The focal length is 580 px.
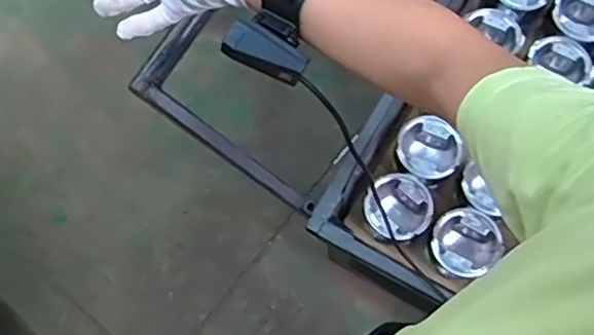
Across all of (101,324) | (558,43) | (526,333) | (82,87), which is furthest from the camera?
(82,87)

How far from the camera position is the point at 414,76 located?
43.9cm

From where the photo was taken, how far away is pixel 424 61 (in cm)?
42.8

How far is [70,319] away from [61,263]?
0.14 metres

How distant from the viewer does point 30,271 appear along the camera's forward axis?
4.795 feet

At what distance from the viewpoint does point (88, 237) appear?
58.86 inches

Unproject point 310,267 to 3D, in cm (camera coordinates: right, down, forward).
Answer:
(3.4, 24.7, 142.6)

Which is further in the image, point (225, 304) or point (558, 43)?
point (225, 304)

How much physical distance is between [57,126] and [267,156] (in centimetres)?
61.0

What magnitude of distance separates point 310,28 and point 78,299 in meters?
1.20

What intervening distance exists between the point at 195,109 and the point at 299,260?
17.67 inches

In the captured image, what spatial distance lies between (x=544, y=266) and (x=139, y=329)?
4.380ft

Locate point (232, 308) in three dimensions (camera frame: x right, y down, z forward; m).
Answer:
(-0.160, 0.352, 1.443)

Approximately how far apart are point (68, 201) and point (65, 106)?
11.05 inches

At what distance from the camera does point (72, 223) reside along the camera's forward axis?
150.0 cm

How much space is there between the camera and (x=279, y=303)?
4.674ft

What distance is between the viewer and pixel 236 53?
47.5cm

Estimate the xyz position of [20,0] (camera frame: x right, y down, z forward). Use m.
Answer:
(-0.820, -0.495, 1.716)

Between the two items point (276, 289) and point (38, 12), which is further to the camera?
point (38, 12)

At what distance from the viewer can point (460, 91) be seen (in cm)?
41.0

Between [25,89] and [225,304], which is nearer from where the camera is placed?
[225,304]

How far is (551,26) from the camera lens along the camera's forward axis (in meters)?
0.92

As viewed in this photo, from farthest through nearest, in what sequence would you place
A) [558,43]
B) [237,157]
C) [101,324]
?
[101,324] > [558,43] > [237,157]
